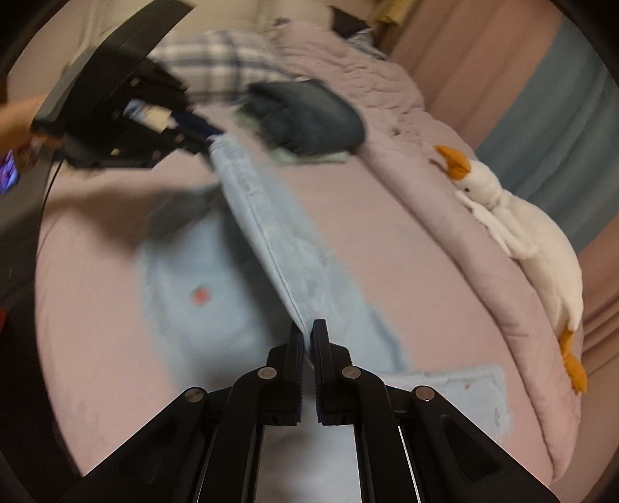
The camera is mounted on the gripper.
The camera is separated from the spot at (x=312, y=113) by 0.371 m.
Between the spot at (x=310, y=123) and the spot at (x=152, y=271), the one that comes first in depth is the spot at (x=152, y=271).
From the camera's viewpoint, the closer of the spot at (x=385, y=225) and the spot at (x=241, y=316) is the spot at (x=241, y=316).
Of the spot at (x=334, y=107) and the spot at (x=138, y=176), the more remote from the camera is the spot at (x=334, y=107).
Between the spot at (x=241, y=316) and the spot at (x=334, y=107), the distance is 0.409 m.
